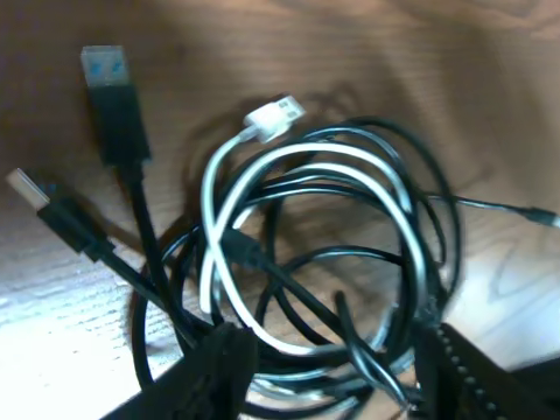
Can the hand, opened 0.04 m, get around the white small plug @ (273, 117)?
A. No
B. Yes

B

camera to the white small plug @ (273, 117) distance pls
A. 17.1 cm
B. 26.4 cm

A

